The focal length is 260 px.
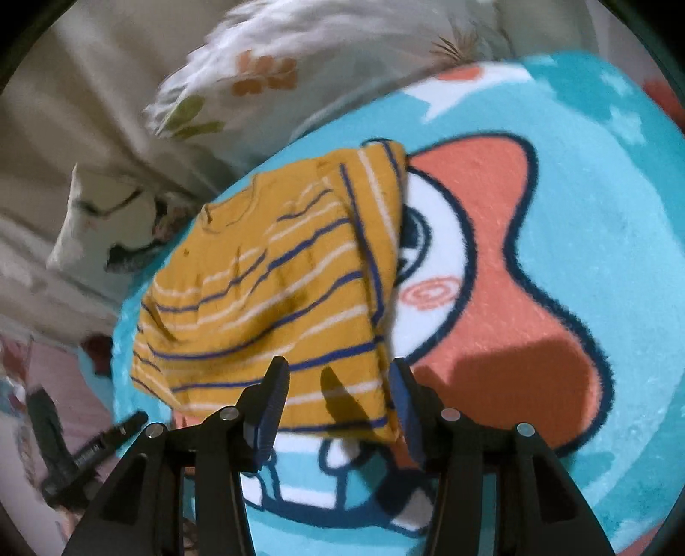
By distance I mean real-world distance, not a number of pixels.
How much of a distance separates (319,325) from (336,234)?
0.06 m

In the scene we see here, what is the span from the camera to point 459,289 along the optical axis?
0.488 feet

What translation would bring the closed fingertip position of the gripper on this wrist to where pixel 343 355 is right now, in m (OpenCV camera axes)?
(0.001, 0.000, 0.025)

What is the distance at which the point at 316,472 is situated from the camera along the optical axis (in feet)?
0.51

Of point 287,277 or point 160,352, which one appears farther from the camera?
point 160,352

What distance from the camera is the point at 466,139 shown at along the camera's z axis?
175 millimetres

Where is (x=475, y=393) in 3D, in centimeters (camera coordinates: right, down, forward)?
(7.5, 5.5, 12.4)

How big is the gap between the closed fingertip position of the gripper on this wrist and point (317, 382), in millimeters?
40

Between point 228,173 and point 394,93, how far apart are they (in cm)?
31.8

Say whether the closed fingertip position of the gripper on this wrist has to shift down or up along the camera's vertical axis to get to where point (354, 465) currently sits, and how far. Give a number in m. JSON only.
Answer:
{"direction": "down", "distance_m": 0.074}

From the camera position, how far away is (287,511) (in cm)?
15.1

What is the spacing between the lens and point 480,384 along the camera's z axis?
0.408 ft

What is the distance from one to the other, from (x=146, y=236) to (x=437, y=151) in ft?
1.65

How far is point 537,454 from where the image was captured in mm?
50

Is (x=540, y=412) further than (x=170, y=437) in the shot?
Yes

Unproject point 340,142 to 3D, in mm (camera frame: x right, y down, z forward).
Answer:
(2, -170, 261)

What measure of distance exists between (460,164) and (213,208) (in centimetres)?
34.9

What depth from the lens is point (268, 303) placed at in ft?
0.61

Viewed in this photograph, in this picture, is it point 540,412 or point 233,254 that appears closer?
point 540,412

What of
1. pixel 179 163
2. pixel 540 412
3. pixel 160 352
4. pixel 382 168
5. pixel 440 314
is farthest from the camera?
pixel 179 163

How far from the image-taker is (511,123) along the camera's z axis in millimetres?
152

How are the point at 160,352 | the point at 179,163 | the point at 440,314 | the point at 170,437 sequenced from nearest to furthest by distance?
the point at 170,437
the point at 440,314
the point at 160,352
the point at 179,163

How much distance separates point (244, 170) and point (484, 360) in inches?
16.39

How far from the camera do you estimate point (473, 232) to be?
0.506ft

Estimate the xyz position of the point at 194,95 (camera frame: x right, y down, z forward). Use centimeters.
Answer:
(-17.5, -24.1, 21.4)

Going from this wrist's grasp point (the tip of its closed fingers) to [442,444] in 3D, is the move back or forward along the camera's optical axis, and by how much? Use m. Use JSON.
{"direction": "back", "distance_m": 0.063}

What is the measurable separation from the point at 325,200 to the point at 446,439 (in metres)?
0.18
